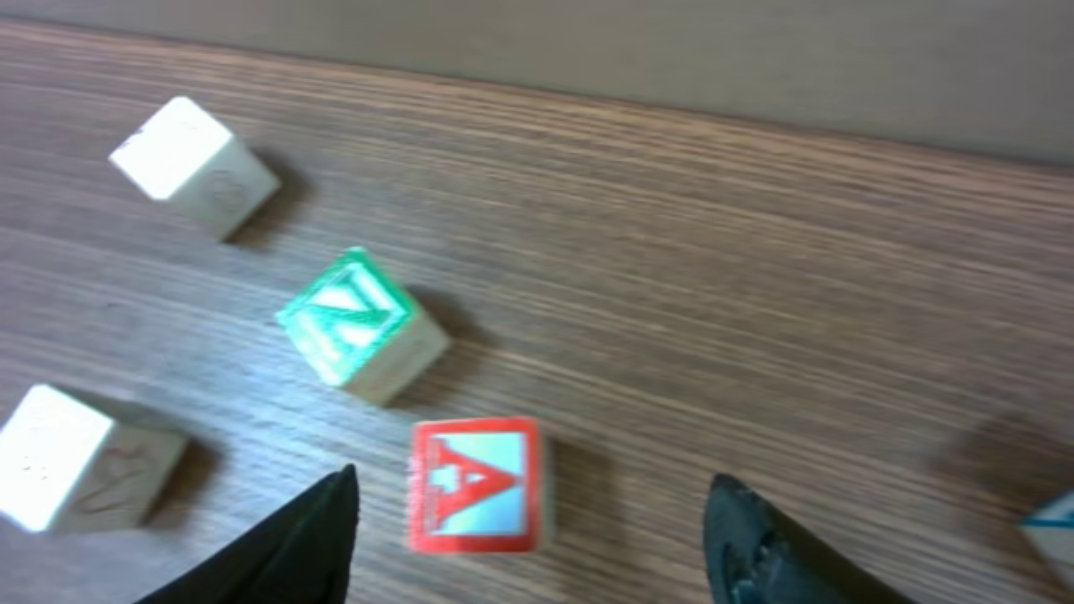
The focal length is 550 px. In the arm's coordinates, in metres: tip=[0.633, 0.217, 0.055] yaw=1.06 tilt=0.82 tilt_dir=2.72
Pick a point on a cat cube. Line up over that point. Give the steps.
Cat cube: pixel (479, 504)
Going straight down, the gripper lands at: (544, 505)
Error right in the picture ≈ -0.015 m
Error up in the picture ≈ 0.000 m
Picture right, in the arm's axes = (cos(yaw), sin(yaw)) = (cos(1.06), sin(1.06)) = (0.489, 0.872)
Picture up, in the arm's axes = (-sin(yaw), cos(yaw)) = (-0.872, 0.489)
Move = error right * picture right + error up * picture up = -0.015 * (0.489, 0.872) + 0.000 * (-0.872, 0.489) = (-0.007, -0.013) m
Goal = tip + move = (0.633, 0.217) + (-0.007, -0.013) = (0.626, 0.204) m
Length of the move = sqrt((-0.007)^2 + (-0.013)^2) = 0.015 m
Lined up before the move (within 0.02 m)? 0.015 < 0.02, so yes
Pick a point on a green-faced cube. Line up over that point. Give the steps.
Green-faced cube: pixel (366, 336)
Going straight down, the gripper lands at: (544, 505)
Error right in the picture ≈ -0.047 m
Error up in the picture ≈ 0.041 m
Picture right, in the arm's axes = (cos(yaw), sin(yaw)) = (cos(1.06), sin(1.06)) = (0.489, 0.872)
Picture up, in the arm's axes = (-sin(yaw), cos(yaw)) = (-0.872, 0.489)
Move = error right * picture right + error up * picture up = -0.047 * (0.489, 0.872) + 0.041 * (-0.872, 0.489) = (-0.059, -0.021) m
Goal = tip + move = (0.633, 0.217) + (-0.059, -0.021) = (0.574, 0.196) m
Length of the move = sqrt((-0.059)^2 + (-0.021)^2) = 0.063 m
Lined up before the move (within 0.02 m)? 0.063 >= 0.02, so no
